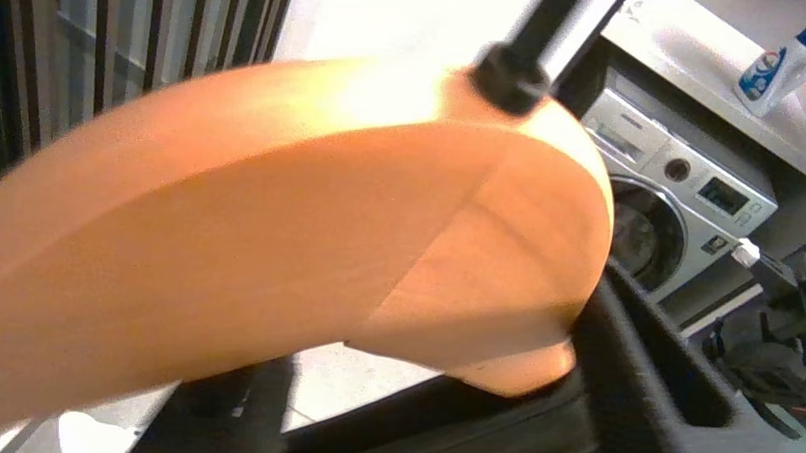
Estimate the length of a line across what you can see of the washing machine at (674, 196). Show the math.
Actual size: about 54.4 cm
Edges: (590, 102), (725, 254)
Size in pixels = sqrt((725 - 590)^2 + (254 - 102)^2) = 203 px
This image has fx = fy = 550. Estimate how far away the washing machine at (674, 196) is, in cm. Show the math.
Distance from the camera = focal length * actual size / size in pixels = 550 * 54.4 / 203 = 147.4 cm
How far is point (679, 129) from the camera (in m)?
1.377
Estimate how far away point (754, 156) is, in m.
1.465
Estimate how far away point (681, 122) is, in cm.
141.2
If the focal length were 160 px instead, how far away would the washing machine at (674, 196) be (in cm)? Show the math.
Distance from the camera = focal length * actual size / size in pixels = 160 * 54.4 / 203 = 42.9 cm
